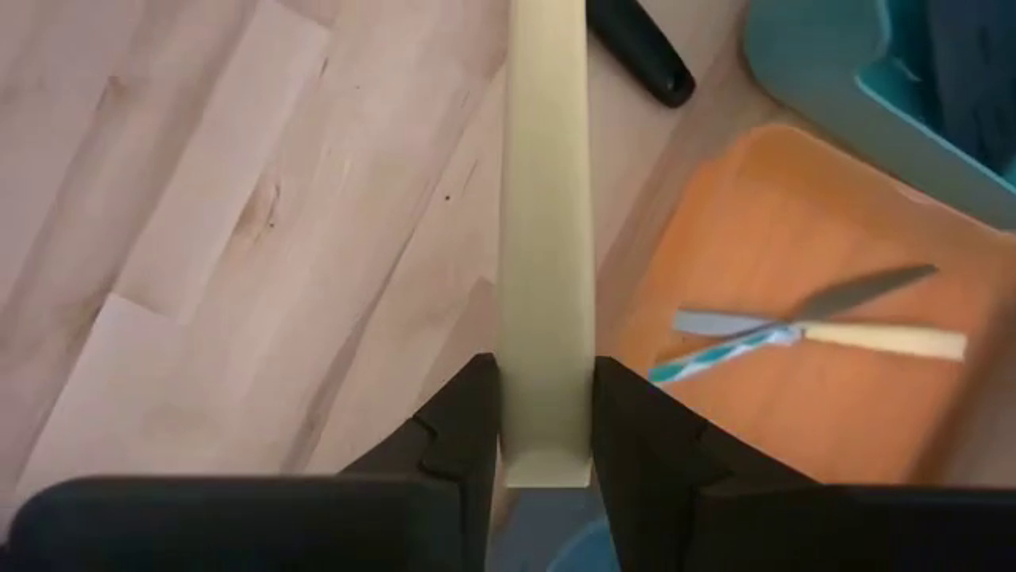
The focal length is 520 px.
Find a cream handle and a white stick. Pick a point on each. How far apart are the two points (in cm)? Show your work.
Cream handle: at (912, 340), depth ≈ 34.1 cm
White stick: at (545, 278), depth ≈ 9.6 cm
Difference in the image plane ≈ 26.8 cm
Depth difference = 34.1 − 9.6 = 24.5 cm
Total distance = √(difference in the image plane² + depth difference²) = √(26.8² + 24.5²) = 36.3 cm
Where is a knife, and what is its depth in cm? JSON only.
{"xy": [851, 293], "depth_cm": 33.7}
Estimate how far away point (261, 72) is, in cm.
28.8
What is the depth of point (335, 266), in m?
0.30
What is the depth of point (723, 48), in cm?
31.4
